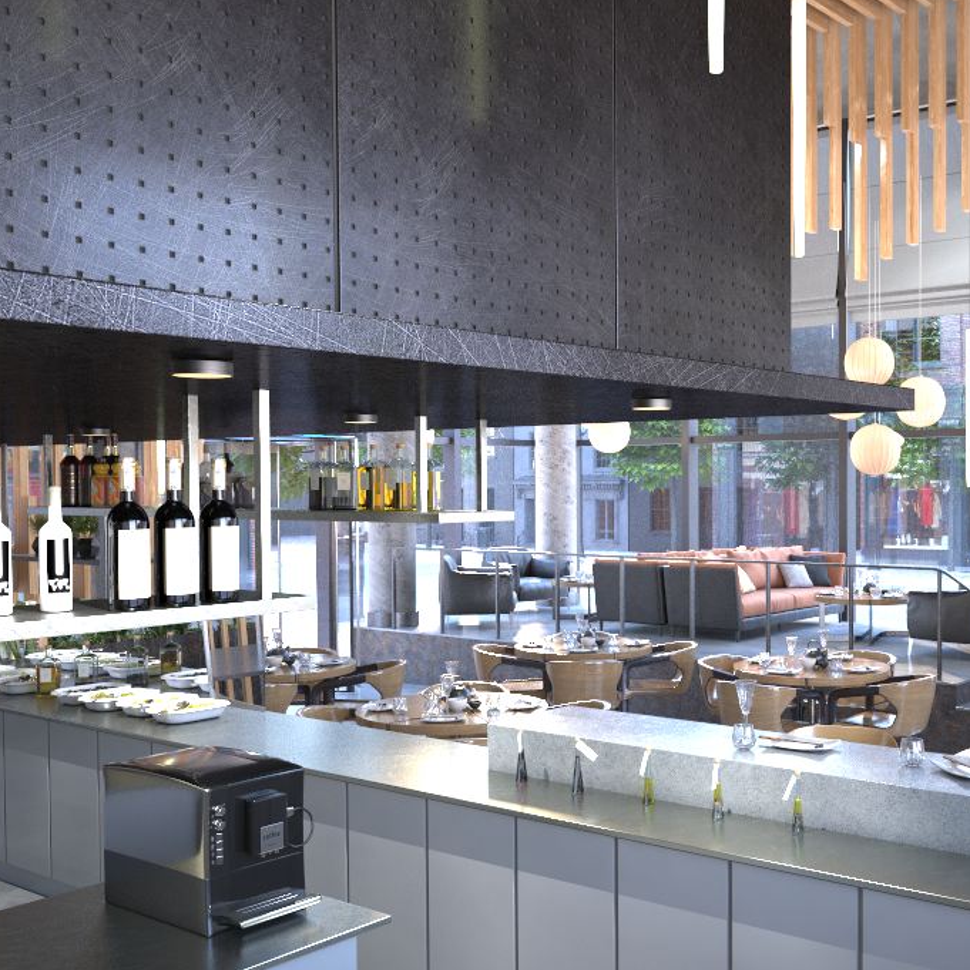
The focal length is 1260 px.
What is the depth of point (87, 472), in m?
6.244
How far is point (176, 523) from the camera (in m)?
3.174
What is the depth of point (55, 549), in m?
3.049
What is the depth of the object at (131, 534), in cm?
312.2
